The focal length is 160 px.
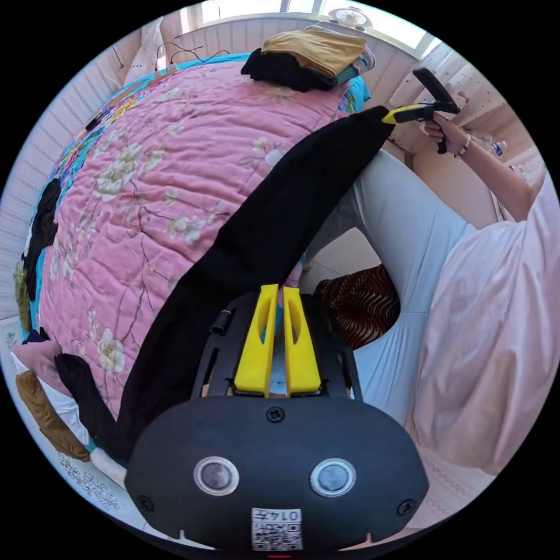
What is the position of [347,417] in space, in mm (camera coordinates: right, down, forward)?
(23, 46, 44)

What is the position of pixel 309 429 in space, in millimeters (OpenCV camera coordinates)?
(9, 47, 42)

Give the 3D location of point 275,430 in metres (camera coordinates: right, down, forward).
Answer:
(-0.002, 0.047, 0.041)

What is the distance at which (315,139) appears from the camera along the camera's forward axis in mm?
138

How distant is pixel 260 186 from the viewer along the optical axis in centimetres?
15.5

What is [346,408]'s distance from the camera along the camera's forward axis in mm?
47

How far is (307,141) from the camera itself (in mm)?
141

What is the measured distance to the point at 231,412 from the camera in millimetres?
46

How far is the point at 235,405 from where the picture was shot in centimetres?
4.8

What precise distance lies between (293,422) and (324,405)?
1.3cm

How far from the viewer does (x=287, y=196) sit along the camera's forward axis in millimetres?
160

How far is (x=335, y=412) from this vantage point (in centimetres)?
4.6
